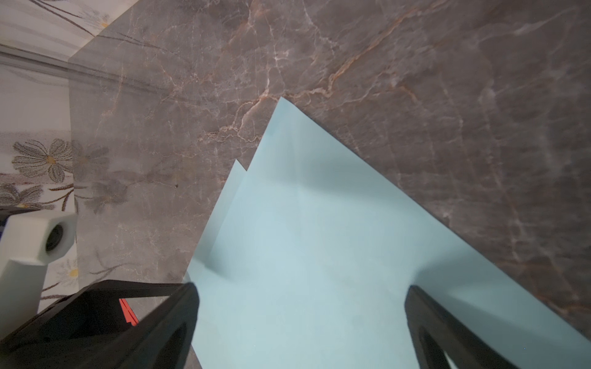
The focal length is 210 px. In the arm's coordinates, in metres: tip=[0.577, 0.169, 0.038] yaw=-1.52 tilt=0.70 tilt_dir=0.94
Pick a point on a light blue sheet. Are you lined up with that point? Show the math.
Light blue sheet: at (325, 245)
Spot straight below the gripper: (327, 273)
Offset right in the picture ≈ -0.001 m
Offset up in the picture ≈ 0.014 m
Picture right, in the arm's axes = (cos(yaw), sin(yaw)) = (cos(-1.52), sin(-1.52)) = (0.051, -0.999)
Picture up, in the arm's axes = (-sin(yaw), cos(yaw)) = (0.999, 0.051)
Move = offset right * picture right + offset up * picture up = -0.001 * (0.051, -0.999) + 0.014 * (0.999, 0.051) = (0.014, 0.002) m
New position = tip + move = (0.577, 0.169) + (0.014, 0.002) = (0.591, 0.171) m
Length of the move = sqrt(0.014^2 + 0.002^2) = 0.014 m
Lined up (within 0.02 m)? 0.014 < 0.02, so yes
